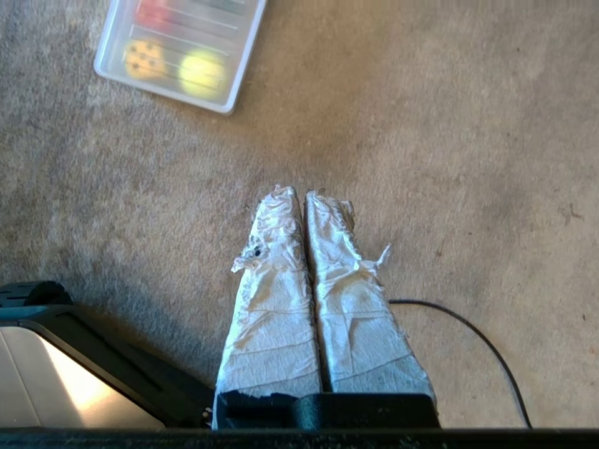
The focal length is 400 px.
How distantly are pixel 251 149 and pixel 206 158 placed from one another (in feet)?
0.219

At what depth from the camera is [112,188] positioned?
56.0 cm

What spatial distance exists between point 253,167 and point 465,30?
0.359m

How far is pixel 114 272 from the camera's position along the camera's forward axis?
1.850 ft

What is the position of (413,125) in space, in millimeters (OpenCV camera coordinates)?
(162, -141, 587)

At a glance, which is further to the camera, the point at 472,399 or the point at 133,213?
the point at 472,399

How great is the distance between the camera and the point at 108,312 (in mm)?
565

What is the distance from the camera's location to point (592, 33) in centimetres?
60.2

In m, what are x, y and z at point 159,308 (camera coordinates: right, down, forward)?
(-0.207, 0.124, 0.570)

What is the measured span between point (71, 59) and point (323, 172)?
1.313 feet

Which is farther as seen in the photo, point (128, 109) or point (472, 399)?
point (472, 399)

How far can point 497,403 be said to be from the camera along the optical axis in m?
0.628

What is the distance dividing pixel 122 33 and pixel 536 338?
0.725 meters

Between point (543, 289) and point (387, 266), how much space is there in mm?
238

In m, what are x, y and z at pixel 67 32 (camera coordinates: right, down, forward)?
(-0.337, -0.278, 0.548)

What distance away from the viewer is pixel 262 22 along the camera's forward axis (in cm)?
56.7

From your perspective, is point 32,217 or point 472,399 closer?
point 32,217

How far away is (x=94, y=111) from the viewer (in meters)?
0.554

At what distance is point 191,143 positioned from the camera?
22.25 inches

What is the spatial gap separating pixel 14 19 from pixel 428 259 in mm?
696

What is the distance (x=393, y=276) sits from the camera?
0.593m
